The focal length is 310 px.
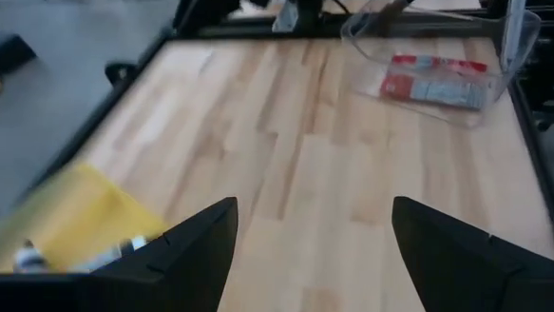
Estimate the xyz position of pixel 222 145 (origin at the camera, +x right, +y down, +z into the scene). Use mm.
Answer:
(-90, -18, 522)

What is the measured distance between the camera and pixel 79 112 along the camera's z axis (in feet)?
7.25

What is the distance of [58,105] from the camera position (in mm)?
2307

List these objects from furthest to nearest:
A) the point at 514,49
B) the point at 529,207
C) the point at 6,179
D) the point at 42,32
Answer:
the point at 42,32 → the point at 6,179 → the point at 514,49 → the point at 529,207

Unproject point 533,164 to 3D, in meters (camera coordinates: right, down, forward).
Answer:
(0.352, 0.011, 0.404)

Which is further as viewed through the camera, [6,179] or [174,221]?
[6,179]

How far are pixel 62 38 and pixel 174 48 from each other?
2987mm

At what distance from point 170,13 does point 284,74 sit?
286.9 cm

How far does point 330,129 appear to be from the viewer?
19.81 inches

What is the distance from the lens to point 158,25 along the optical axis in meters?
2.88

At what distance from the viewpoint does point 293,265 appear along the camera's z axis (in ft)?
1.22

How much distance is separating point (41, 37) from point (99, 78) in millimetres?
1192

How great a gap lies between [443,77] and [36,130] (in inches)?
100.17

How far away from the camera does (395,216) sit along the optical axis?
0.10m

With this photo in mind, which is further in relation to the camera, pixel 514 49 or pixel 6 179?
pixel 6 179

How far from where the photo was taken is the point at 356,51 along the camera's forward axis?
60.5cm

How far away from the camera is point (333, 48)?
64.4 centimetres
